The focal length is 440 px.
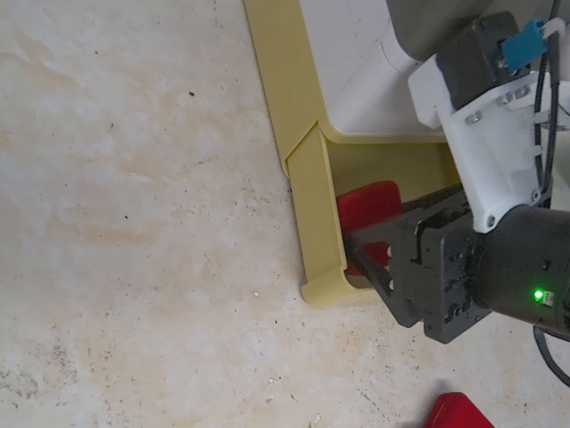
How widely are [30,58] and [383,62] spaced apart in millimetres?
238

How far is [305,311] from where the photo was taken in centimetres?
34.9

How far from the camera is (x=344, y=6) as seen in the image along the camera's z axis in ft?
1.001

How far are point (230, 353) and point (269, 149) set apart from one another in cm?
16.7

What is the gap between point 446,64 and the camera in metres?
0.253

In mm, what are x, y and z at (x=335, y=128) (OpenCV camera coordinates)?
(34, -52, 324)

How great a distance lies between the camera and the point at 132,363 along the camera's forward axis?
0.894 feet

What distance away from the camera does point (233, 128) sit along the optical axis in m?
0.376

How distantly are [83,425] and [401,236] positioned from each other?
0.220 m

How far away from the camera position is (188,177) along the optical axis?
341 mm

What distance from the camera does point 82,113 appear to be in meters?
0.318

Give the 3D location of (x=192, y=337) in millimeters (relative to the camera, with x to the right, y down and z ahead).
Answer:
(-66, 83, 298)

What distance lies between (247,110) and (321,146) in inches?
3.49

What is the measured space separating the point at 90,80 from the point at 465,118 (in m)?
0.253

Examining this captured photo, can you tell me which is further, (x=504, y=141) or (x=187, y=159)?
(x=187, y=159)

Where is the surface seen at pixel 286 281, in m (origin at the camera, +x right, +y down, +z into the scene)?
(0.000, 0.053, 0.350)

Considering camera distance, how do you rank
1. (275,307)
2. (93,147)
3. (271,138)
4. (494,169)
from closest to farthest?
(494,169) < (93,147) < (275,307) < (271,138)

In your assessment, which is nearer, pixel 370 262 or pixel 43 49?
pixel 370 262

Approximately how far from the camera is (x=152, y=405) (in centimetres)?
26.8

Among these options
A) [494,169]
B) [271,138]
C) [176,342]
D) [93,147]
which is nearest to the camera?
[494,169]

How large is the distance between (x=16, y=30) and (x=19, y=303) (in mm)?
183

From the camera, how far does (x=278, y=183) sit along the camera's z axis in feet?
1.242

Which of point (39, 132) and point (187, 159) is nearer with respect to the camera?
point (39, 132)
